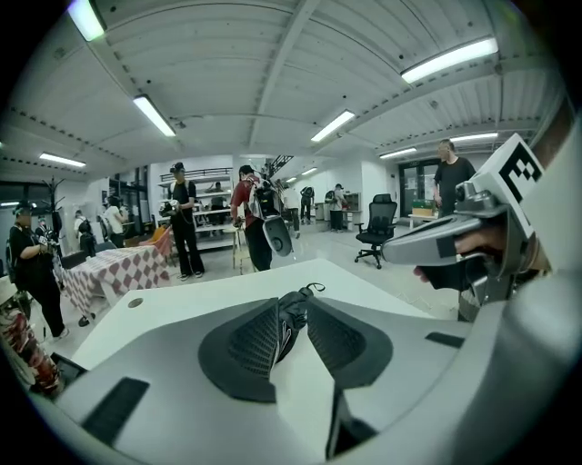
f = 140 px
- Based on this photo, what's the distance between the point at column 407, row 211 and the point at column 315, row 138 (feet)?
- About 15.6 feet
- Can you estimate how far the point at column 236, row 199 is from the point at column 392, row 277 (feet)?
- About 7.1 feet
- Given the point at column 407, row 211 and the point at column 236, row 199, return the one closer to the camera.
- The point at column 236, row 199
- depth of the point at column 315, row 138
Report lengths in feet.
- About 8.3 feet
